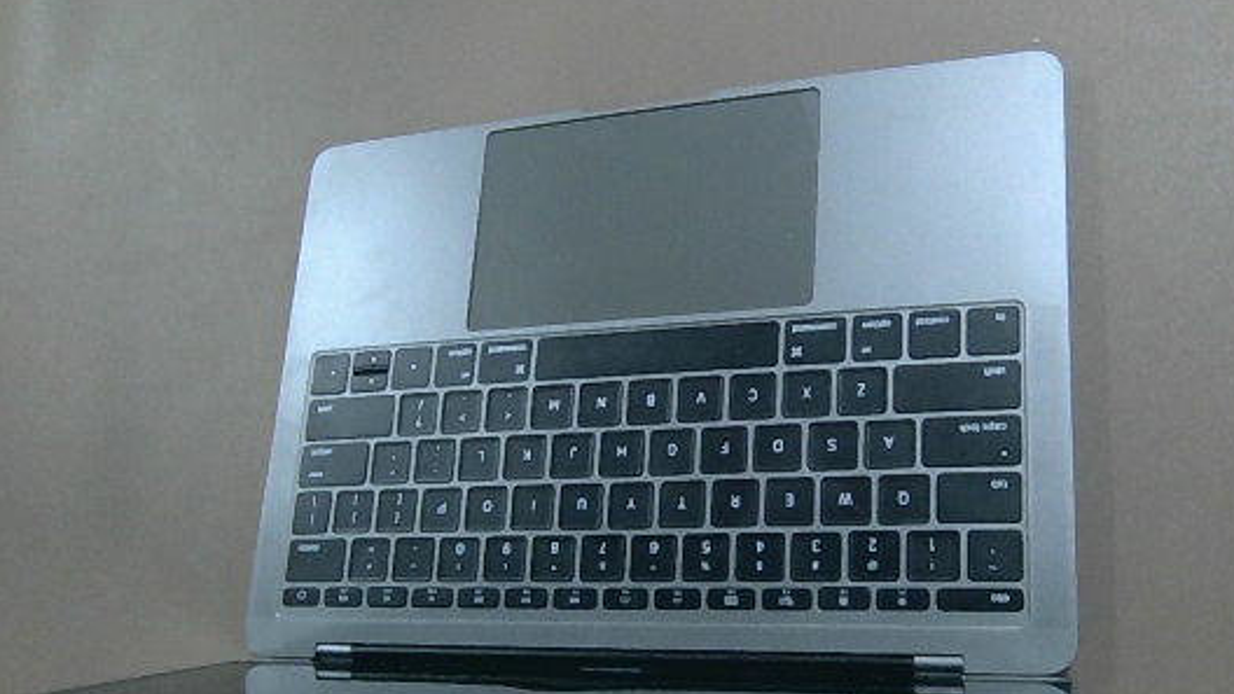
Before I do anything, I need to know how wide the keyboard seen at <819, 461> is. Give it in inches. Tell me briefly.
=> A grasp on the keyboard seen at <819, 461> requires a jaw opening of about 4.0 in.
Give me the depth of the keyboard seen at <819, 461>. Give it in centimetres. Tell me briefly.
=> The distance between the lens and the keyboard seen at <819, 461> is 35.9 cm.
